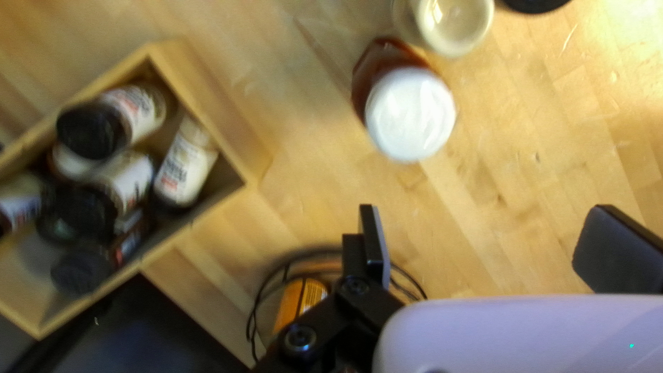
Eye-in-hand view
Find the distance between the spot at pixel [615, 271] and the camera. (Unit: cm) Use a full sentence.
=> The spot at pixel [615, 271] is at a depth of 12.9 cm.
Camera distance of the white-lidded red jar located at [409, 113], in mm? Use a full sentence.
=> The white-lidded red jar located at [409, 113] has a depth from the camera of 213 mm.
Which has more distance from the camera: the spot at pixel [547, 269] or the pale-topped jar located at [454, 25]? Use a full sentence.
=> Of the two, the pale-topped jar located at [454, 25] and the spot at pixel [547, 269], the farther is the spot at pixel [547, 269].
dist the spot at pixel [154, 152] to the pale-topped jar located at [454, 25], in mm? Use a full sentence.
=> From the spot at pixel [154, 152] to the pale-topped jar located at [454, 25] it is 322 mm.
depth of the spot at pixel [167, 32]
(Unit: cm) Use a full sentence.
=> The estimated depth of the spot at pixel [167, 32] from the camera is 34.5 cm.
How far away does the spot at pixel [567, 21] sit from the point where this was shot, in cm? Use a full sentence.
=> Measured from the camera, the spot at pixel [567, 21] is 31.5 cm away.
